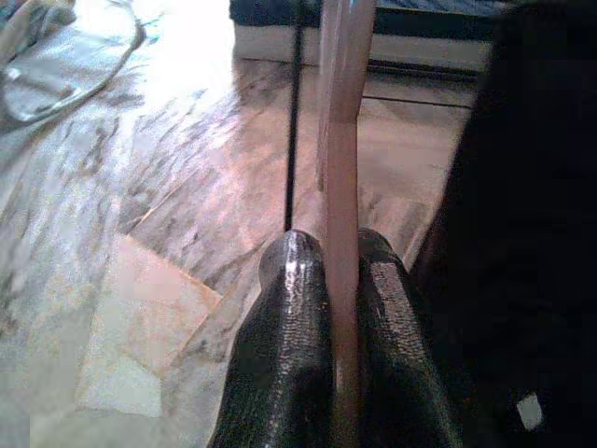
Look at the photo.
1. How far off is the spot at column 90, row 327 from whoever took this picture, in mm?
About 786 millimeters.
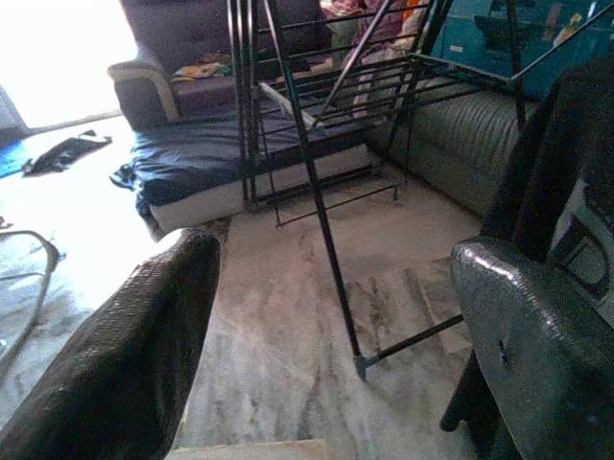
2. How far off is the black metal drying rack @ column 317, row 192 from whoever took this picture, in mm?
About 751 millimeters.
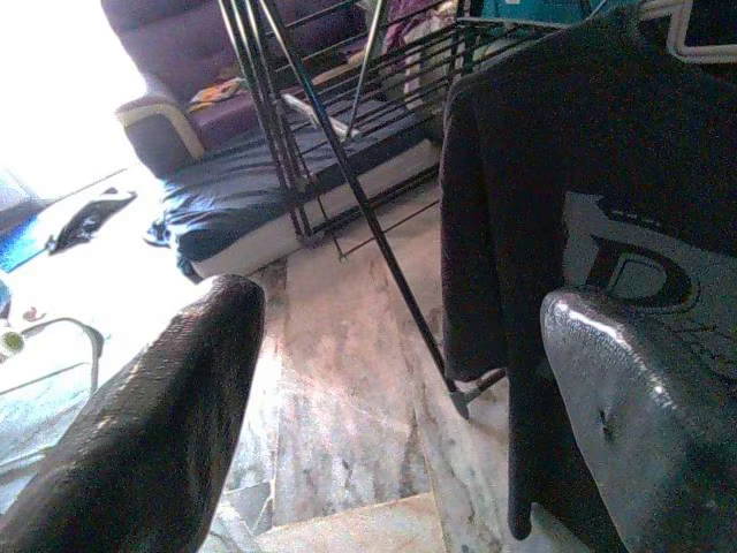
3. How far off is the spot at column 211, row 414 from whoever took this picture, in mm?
About 70 millimeters.
